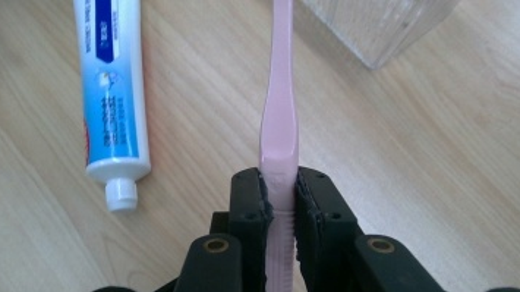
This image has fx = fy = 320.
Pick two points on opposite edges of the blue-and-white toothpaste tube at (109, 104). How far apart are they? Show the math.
Actual size ≈ 3.5 cm
Opposite edges: (84, 106), (144, 103)
Size in pixels = √((144 − 84)² + (106 − 103)²) = 60 px
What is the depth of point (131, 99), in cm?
19.8
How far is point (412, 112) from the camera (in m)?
0.214
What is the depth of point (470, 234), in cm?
19.7
